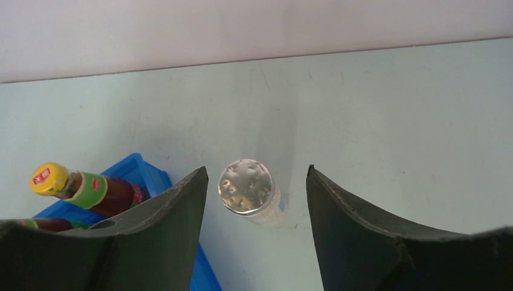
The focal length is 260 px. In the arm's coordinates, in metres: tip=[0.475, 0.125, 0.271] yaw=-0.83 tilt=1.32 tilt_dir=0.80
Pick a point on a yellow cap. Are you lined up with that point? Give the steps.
Yellow cap: at (48, 178)
Going straight down, the gripper lands at: (294, 227)
Offset right in the image: about -0.223 m
Offset up in the image: about 0.029 m
Image right, in the arm's axes = (cos(yaw), sin(yaw)) = (cos(-0.83), sin(-0.83)) = (0.675, -0.738)
Image up, in the arm's axes = (-sin(yaw), cos(yaw)) = (0.738, 0.675)
Move = offset right * image right + offset up * image up = -0.223 * (0.675, -0.738) + 0.029 * (0.738, 0.675) = (-0.129, 0.184) m
Target = tip + move = (0.475, 0.125) + (-0.129, 0.184) = (0.346, 0.309) m
Distance to move = sqrt((-0.129)^2 + 0.184^2) = 0.225 m
Lined up (within 0.02 m)? 0.225 >= 0.02, so no
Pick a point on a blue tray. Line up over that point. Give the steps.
Blue tray: at (132, 169)
Going straight down, the gripper lands at: (294, 227)
Offset right in the image: about -0.230 m
Offset up in the image: about 0.080 m
Image right, in the arm's axes = (cos(yaw), sin(yaw)) = (cos(-0.83), sin(-0.83)) = (0.675, -0.738)
Image up, in the arm's axes = (-sin(yaw), cos(yaw)) = (0.738, 0.675)
Move = offset right * image right + offset up * image up = -0.230 * (0.675, -0.738) + 0.080 * (0.738, 0.675) = (-0.096, 0.224) m
Target = tip + move = (0.475, 0.125) + (-0.096, 0.224) = (0.379, 0.349) m
Distance to move = sqrt((-0.096)^2 + 0.224^2) = 0.244 m
Already lined up (within 0.02 m)? 0.244 >= 0.02, so no
